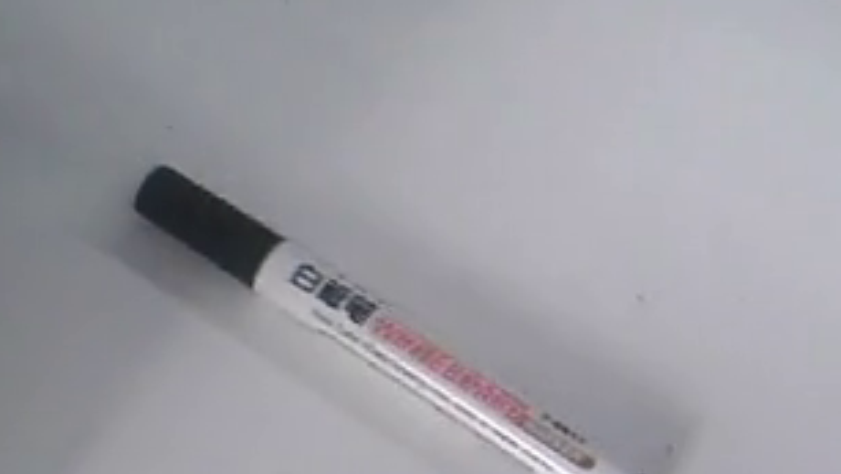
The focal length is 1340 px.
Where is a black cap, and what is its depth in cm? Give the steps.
Pixel: (193, 215)
Edges: (143, 182), (265, 261)
Size in pixels = √((265 − 143)² + (261 − 182)²) = 145 px
True size ≈ 3.5 cm
Distance = focal length × true size / size in pixels = 1340 × 3.5 / 145 = 32.3 cm
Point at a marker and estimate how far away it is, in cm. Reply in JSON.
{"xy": [327, 302], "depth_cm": 30.5}
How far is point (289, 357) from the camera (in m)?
0.315
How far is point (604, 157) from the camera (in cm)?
35.7
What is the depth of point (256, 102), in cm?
35.2
